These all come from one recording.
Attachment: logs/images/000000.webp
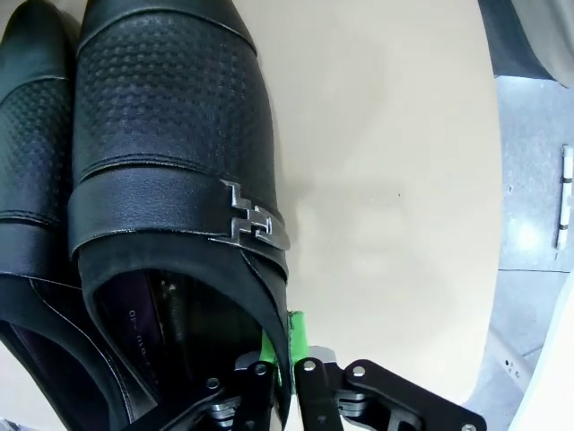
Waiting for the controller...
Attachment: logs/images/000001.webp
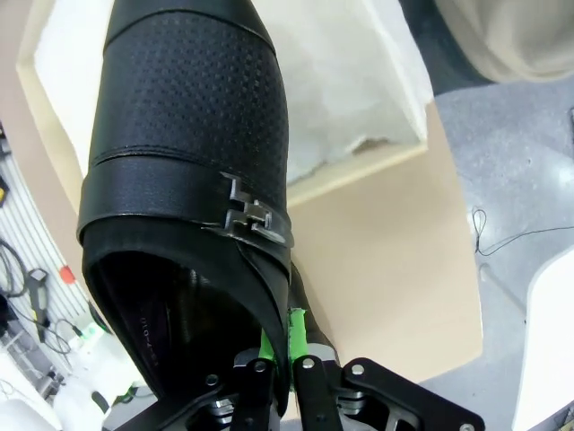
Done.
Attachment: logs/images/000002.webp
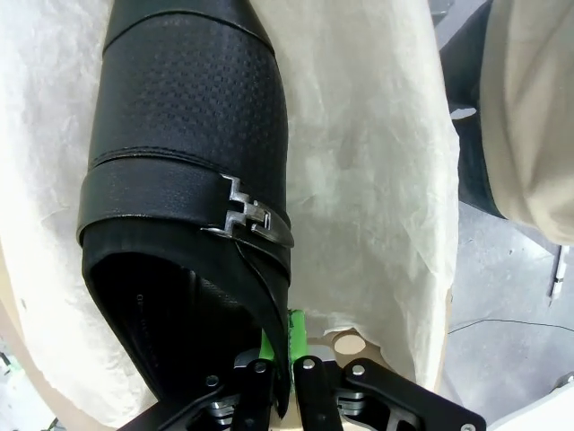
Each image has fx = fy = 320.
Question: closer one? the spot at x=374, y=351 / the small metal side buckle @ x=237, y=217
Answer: small metal side buckle @ x=237, y=217

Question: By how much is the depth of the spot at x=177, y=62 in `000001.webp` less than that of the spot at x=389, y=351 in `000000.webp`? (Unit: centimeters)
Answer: 11.7

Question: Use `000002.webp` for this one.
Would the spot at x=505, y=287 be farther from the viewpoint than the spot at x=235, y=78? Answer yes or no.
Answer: Yes.

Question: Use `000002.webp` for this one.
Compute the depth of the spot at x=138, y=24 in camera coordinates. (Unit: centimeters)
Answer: 10.5

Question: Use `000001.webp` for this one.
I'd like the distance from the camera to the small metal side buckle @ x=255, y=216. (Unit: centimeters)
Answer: 10.8

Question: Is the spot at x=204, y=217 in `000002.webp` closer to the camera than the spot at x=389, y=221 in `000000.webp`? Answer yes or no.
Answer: Yes.

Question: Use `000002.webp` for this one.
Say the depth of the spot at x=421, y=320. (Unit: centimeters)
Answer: 15.9

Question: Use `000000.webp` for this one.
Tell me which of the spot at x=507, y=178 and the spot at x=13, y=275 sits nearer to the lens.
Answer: spot at x=13, y=275

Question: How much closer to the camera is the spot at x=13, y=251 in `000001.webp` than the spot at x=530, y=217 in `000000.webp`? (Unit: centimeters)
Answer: 49.8

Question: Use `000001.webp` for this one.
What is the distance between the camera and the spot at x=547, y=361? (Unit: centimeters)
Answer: 48.4

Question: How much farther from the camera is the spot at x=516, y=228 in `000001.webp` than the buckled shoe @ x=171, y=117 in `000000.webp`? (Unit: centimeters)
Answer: 119.3

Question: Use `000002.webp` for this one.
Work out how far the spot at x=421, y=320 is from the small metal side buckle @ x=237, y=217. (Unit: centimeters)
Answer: 11.7

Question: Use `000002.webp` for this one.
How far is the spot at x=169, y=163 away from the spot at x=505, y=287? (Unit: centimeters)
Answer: 160.6

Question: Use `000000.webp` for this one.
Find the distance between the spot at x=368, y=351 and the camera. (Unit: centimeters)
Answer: 22.0

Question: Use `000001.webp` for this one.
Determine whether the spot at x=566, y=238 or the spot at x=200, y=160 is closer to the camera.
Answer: spot at x=200, y=160

